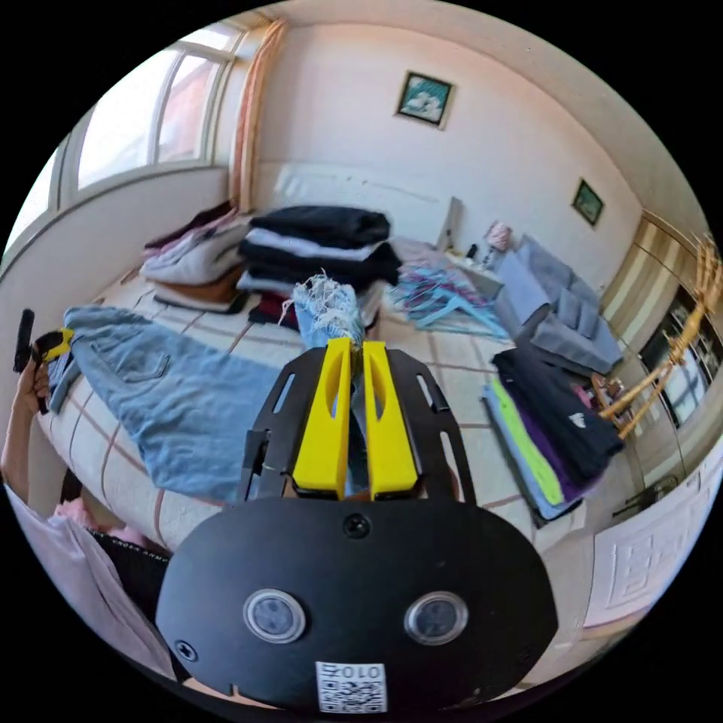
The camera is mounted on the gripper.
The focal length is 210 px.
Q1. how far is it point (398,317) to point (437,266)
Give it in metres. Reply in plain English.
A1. They're about 0.445m apart.

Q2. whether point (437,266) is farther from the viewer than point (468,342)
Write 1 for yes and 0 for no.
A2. 1

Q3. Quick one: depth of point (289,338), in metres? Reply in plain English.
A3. I'd say 0.561m.

